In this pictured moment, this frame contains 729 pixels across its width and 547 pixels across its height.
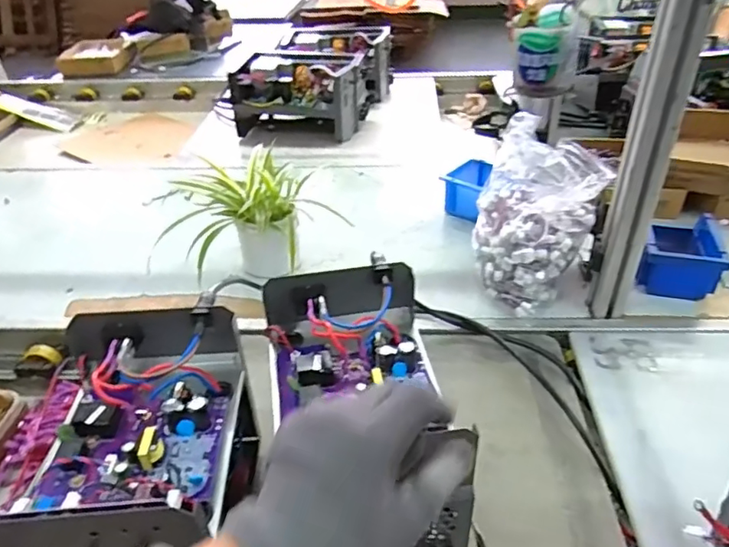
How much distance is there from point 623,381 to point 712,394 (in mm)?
95

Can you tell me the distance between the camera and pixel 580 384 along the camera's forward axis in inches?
27.01

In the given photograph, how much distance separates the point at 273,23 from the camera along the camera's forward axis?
229.2cm

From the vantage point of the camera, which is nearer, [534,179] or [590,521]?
[590,521]

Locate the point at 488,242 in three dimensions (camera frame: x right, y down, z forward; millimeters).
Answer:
(172, -43, 770)

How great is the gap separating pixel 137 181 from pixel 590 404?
918 millimetres

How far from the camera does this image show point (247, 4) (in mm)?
2255

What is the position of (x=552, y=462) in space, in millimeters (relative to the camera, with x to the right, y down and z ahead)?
(198, 199, 588)

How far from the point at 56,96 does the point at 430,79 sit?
1.163 m

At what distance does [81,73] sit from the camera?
1793 mm

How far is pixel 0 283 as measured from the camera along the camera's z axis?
85.6cm

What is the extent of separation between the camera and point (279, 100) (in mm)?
1284

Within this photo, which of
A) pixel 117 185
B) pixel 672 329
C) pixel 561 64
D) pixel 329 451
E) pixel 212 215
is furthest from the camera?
pixel 117 185

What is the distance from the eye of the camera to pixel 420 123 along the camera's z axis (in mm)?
1434

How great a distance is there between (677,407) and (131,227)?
0.962 metres

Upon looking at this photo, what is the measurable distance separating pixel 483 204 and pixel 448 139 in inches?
25.50

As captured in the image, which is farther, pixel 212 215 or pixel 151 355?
pixel 212 215

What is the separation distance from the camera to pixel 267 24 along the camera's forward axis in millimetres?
2262

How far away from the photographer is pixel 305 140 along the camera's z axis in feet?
4.271

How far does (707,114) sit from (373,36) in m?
0.824

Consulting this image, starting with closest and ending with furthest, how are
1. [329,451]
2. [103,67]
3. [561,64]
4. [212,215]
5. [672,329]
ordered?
[329,451]
[561,64]
[672,329]
[212,215]
[103,67]

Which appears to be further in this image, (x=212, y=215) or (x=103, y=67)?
(x=103, y=67)

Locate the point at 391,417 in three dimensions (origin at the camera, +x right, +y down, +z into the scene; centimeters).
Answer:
(1.4, 7.4, 29.1)
